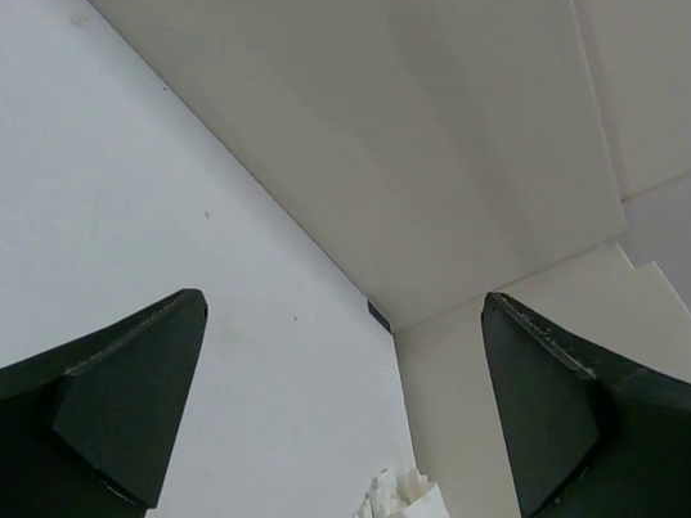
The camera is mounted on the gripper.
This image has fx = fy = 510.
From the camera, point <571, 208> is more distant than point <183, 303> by 82.7 centimeters.
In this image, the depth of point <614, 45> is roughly 74.3 centimeters.
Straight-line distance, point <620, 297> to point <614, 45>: 47.9 centimeters.
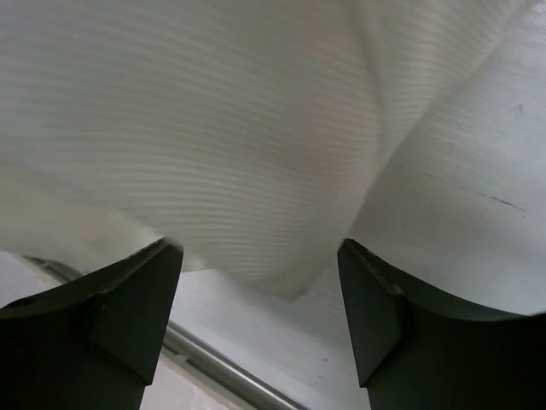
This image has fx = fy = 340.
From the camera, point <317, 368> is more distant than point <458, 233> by 5.3 centimeters.
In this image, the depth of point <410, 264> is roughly 14.8 centimeters.
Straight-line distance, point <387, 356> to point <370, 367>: 1.8 centimeters.
